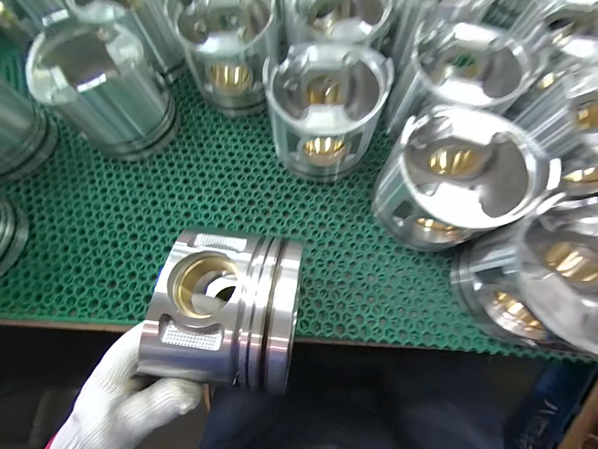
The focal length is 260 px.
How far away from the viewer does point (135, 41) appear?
0.268 meters

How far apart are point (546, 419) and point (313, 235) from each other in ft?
2.976

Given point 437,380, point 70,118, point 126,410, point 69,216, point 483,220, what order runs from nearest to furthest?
point 126,410 < point 483,220 < point 70,118 < point 69,216 < point 437,380

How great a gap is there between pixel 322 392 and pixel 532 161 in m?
0.396

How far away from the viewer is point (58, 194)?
0.304m

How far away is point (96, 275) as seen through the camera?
10.65 inches

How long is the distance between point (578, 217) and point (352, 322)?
8.10 inches

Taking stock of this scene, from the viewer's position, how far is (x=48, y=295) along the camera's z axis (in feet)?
0.865

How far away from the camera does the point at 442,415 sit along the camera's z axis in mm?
358

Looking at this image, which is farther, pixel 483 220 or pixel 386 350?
pixel 386 350

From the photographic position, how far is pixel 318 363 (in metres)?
0.415

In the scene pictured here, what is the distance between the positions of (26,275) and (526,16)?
587 millimetres

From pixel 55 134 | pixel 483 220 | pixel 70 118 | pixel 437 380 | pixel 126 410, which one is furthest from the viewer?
pixel 437 380

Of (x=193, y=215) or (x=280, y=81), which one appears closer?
(x=280, y=81)

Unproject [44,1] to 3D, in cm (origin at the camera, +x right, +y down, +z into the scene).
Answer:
(-34.5, -30.3, 35.1)

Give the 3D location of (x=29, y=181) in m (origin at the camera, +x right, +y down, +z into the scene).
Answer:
(-0.321, -0.052, 0.308)

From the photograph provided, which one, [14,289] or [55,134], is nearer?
[14,289]

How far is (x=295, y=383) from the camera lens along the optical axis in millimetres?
389

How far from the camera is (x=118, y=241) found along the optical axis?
285mm

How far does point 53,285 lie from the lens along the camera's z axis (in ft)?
0.875

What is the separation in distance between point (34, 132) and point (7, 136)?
0.079 ft

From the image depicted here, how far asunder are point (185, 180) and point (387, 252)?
248 millimetres

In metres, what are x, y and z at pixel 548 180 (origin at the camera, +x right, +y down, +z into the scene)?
(0.185, -0.032, 0.190)
